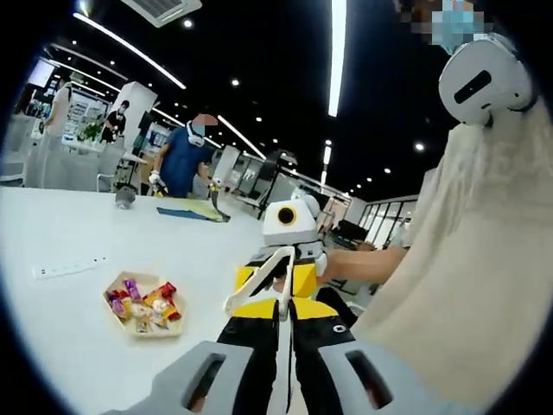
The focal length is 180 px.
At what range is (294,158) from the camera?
5694 millimetres

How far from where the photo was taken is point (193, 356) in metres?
0.04

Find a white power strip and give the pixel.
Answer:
[69,268]

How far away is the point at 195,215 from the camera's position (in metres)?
1.14

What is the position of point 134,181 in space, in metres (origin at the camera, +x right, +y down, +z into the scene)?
(-3.020, -0.629, 2.834)

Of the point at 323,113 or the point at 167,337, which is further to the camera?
the point at 323,113

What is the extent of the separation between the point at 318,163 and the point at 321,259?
18.662 ft

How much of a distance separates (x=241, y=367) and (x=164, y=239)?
2.545ft

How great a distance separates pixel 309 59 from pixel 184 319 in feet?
9.59

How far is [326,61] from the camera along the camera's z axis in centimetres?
180.1

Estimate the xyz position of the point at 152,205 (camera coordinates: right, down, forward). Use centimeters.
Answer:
(-78.0, -4.4, 91.1)

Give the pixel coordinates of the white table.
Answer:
[78, 328]

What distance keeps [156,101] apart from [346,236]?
6.38 metres

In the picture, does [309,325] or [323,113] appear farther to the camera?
[323,113]

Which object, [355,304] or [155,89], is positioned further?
[155,89]

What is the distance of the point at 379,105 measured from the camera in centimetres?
209.5

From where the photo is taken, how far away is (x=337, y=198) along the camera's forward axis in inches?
221.21

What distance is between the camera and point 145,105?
130.96 inches

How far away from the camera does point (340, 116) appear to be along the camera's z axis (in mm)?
2904

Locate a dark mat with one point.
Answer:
(194, 211)
